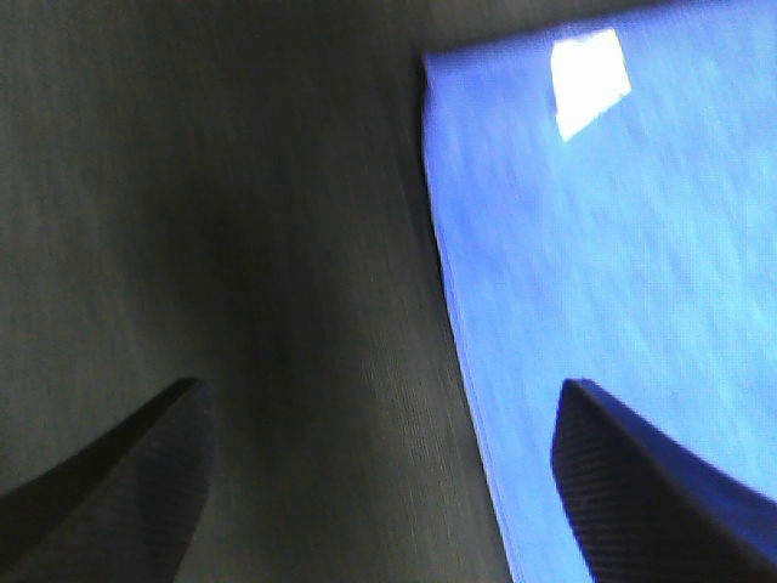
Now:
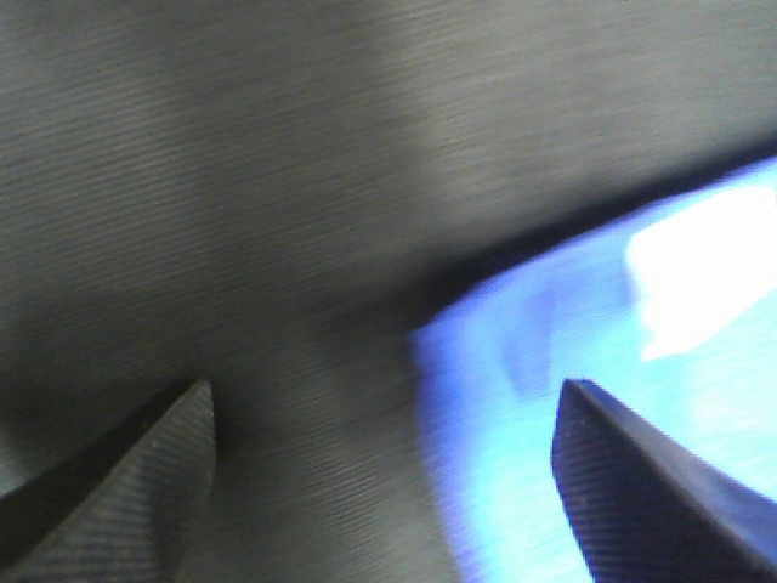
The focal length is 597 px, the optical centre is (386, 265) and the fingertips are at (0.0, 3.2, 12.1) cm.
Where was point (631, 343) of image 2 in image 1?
[552, 122]
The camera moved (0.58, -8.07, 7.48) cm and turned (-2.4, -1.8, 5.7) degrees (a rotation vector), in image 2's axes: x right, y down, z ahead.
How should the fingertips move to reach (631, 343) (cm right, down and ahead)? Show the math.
In image 1: (552, 122)
Lens distortion: small
With the camera's turn undone = (552, 122) rotated by (2.4, 1.8, -5.7) degrees = (558, 77)
Shift in y = 77 - 343 = -266 px
Pixels from centre = 77 - 265 = -188 px
Depth = (focal length * move down - pixels from centre * move ahead) / shift = (597 * (-8.07) - (-188) * 7.48) / (-266) = (-4817.79 - (-1406.24)) / (-266) = -3411.55 / (-266) = 12.8 cm
Right of the camera = (x - centre x) * depth / focal length = (631 - 386) * 12.8 / 597 = 5.3 cm
Down from the camera = (y - centre y) * depth / focal length = (343 - 265) * 12.8 / 597 = 1.7 cm
Offset = (right, down, depth) - fingertips = (5.3, 1.7, 12.8) - (0.0, 3.2, 12.1) = (5.3, -1.5, 0.7) cm
Is that point where the fingertips would close? no
